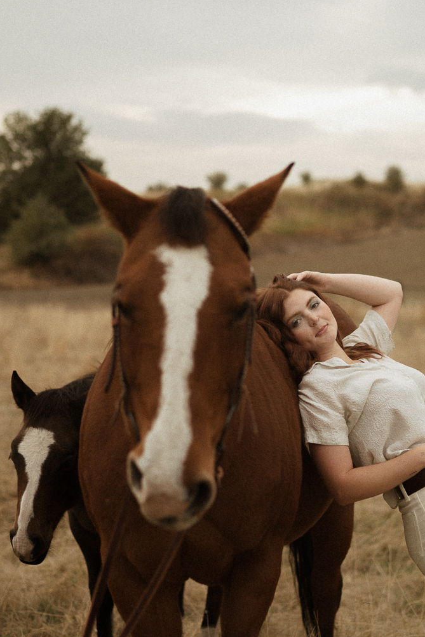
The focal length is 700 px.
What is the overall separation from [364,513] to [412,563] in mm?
876

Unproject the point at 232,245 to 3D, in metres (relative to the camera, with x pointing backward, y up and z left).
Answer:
(-1.85, 0.19, -0.06)

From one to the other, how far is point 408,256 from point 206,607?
39780mm

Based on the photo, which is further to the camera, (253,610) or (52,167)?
(52,167)

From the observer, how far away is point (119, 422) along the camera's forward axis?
2.24 metres

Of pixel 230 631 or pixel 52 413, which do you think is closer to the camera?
pixel 230 631

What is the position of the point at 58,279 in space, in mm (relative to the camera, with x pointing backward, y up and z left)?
(-35116, 1945, 7631)

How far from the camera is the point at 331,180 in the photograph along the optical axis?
64475mm

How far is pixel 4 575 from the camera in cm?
426

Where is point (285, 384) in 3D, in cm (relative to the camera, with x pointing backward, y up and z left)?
(-265, -25, -28)

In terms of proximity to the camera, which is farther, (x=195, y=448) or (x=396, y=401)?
(x=396, y=401)

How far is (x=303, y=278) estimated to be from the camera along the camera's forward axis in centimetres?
284

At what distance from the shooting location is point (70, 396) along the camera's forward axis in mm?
3290

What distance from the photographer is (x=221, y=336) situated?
1.68 m

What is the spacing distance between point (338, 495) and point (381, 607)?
6.57 feet

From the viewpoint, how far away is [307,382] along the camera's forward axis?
2489mm

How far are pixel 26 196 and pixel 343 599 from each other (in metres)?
38.8

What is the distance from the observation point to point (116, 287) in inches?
68.0

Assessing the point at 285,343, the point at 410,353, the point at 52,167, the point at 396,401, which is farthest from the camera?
the point at 52,167

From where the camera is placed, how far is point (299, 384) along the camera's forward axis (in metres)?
2.71

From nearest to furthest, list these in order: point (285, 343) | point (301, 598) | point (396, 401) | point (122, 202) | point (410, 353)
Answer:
point (122, 202) → point (396, 401) → point (285, 343) → point (301, 598) → point (410, 353)

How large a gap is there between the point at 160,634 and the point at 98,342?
1126cm

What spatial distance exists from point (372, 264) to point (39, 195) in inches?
716
